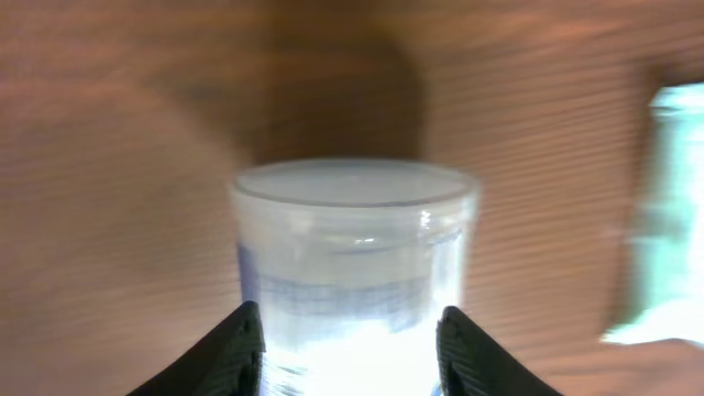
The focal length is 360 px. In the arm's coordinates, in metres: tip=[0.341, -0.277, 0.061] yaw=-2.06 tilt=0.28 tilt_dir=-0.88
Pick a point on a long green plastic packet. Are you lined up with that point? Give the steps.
Long green plastic packet: pixel (663, 315)
Where the gripper would land: (338, 254)
Gap right in the picture ~ 0.177 m
Gap up in the picture ~ -0.046 m
Picture right, in the arm's axes = (cos(yaw), sin(yaw)) = (cos(-2.06), sin(-2.06)) = (-0.470, -0.883)
Picture up, in the arm's axes = (-sin(yaw), cos(yaw)) = (0.883, -0.470)
Move = gap right * picture right + gap up * picture up = 0.177 * (-0.470, -0.883) + (-0.046) * (0.883, -0.470) = (-0.124, -0.135) m
Target = tip + move = (0.341, -0.277) + (-0.124, -0.135) = (0.217, -0.412) m
Length of the move = sqrt((-0.124)**2 + (-0.135)**2) = 0.183 m
Lined up (within 0.02 m)? 0.183 >= 0.02, so no
